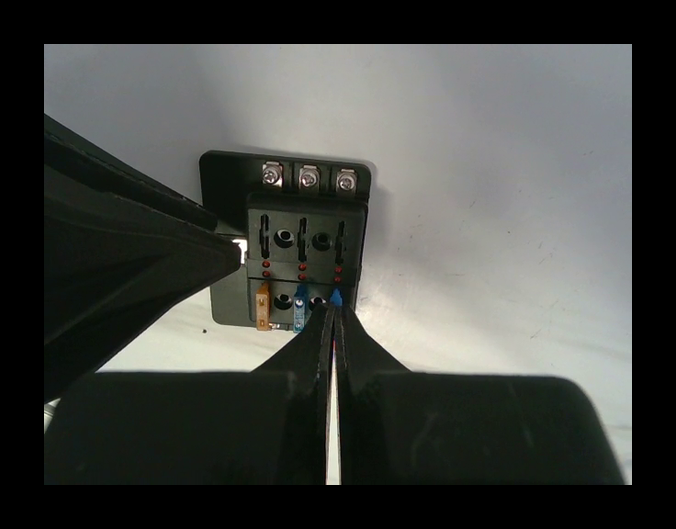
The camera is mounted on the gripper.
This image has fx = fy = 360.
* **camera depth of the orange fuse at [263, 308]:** 14.9 cm
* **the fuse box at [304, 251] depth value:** 14.5 cm
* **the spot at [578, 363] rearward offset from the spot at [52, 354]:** 8.3 cm
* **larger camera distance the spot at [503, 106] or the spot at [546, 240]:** the spot at [546, 240]
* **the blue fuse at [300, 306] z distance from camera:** 15.2 cm
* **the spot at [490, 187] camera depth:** 14.5 cm
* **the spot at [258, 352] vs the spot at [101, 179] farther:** the spot at [258, 352]
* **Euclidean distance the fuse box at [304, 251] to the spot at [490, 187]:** 7.9 cm
